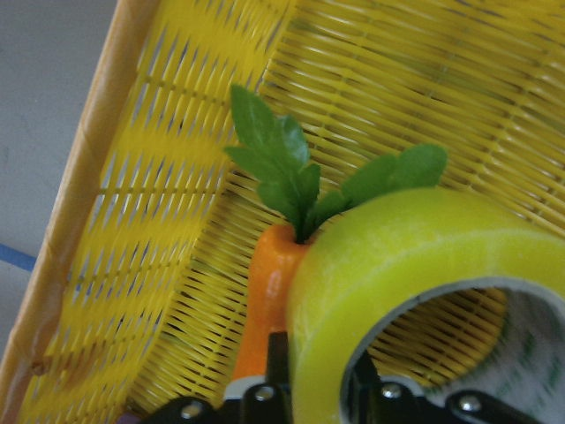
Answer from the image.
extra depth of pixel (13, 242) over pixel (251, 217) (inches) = 1.3
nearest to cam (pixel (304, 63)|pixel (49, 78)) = pixel (304, 63)
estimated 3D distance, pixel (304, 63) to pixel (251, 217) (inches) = 3.1
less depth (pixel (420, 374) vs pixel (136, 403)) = pixel (420, 374)
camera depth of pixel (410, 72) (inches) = 7.0
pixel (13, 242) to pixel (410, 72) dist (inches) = 9.3
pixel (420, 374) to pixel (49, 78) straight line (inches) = 9.6
